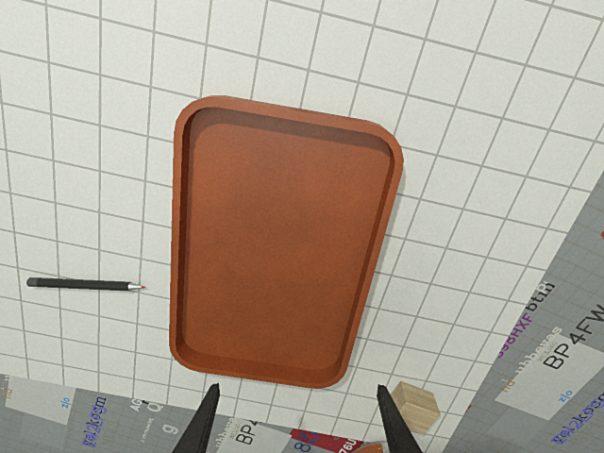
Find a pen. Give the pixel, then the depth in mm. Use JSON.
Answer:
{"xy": [82, 284], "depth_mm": 270}

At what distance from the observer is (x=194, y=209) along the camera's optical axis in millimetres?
248

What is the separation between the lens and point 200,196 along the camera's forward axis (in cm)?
24.4

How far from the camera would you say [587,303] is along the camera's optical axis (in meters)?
0.27

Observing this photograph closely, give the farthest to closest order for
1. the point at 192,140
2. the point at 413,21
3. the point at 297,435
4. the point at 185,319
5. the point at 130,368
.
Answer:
the point at 297,435 → the point at 130,368 → the point at 185,319 → the point at 192,140 → the point at 413,21

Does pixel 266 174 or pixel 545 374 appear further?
pixel 545 374

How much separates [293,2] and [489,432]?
0.38 metres

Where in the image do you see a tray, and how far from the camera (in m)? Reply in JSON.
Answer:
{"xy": [275, 237], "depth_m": 0.254}

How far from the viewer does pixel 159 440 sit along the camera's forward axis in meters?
0.35

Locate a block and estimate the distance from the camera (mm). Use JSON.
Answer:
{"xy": [415, 407], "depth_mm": 287}

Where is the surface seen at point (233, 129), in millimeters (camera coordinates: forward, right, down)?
(226, -42, -60)

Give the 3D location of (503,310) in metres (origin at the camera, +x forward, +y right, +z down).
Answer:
(0.276, 0.152, 0.064)

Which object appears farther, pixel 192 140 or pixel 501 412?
pixel 501 412

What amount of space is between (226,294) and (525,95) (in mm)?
235

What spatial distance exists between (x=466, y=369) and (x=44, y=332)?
34.5 cm

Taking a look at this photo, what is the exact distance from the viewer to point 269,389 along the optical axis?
0.32m

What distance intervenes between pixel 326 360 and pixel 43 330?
0.23 m

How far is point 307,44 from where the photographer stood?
20.9 cm

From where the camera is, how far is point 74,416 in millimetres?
337

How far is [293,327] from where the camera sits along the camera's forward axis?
285 mm
